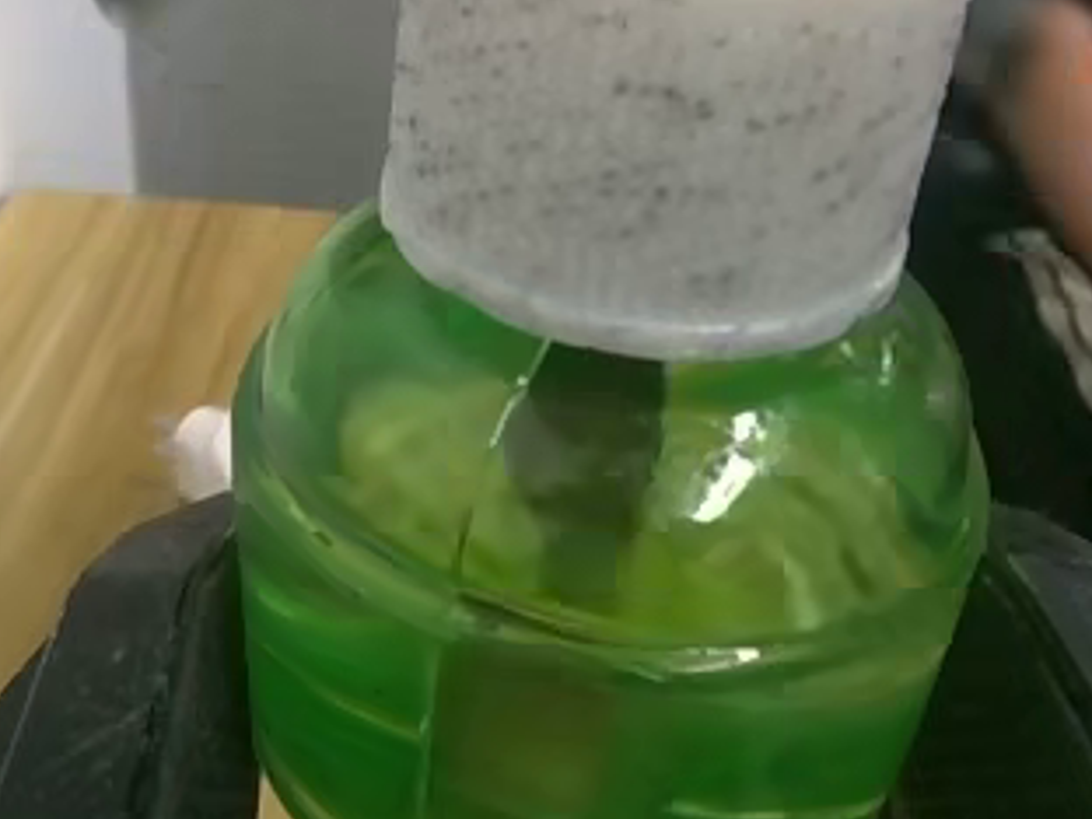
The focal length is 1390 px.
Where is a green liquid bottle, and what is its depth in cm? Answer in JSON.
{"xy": [600, 621], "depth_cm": 6.5}
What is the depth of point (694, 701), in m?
0.067
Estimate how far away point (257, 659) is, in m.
0.077
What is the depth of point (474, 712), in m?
0.069
